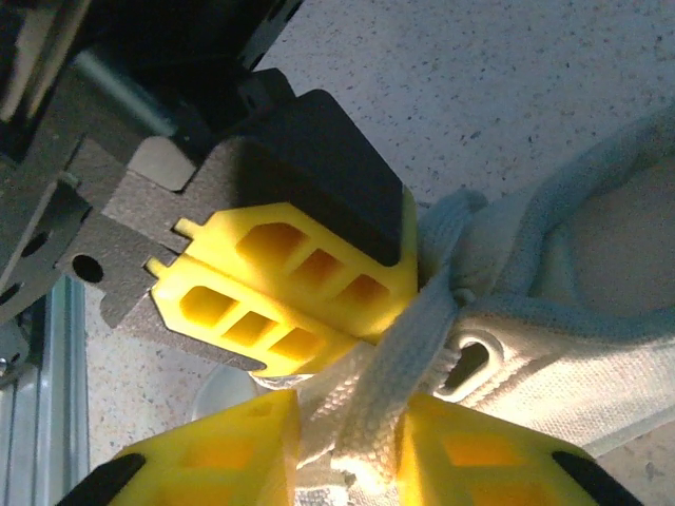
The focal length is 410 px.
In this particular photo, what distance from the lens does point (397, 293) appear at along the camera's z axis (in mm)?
87

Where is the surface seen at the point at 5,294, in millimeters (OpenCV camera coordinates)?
(-69, 8, 84)

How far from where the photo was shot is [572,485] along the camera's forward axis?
0.055 metres

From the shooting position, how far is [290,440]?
82 mm

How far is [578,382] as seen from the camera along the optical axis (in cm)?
9.5

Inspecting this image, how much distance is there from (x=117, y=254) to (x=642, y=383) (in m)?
0.116

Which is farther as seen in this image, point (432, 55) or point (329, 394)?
point (432, 55)

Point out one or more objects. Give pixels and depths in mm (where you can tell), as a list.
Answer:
- eyelet (470, 364): 101 mm
- lace (396, 369)

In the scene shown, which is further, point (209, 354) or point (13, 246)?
point (209, 354)

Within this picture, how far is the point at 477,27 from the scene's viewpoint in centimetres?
23.5

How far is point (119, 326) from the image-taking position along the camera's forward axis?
0.276 ft

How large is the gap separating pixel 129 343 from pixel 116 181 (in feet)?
0.816

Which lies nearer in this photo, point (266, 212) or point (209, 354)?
point (266, 212)

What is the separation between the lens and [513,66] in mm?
215

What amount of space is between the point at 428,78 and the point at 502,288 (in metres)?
0.180

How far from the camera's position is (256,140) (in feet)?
0.204

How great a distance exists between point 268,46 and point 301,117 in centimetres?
3.2

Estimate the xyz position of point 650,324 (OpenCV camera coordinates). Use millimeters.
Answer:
(67, 14, 88)
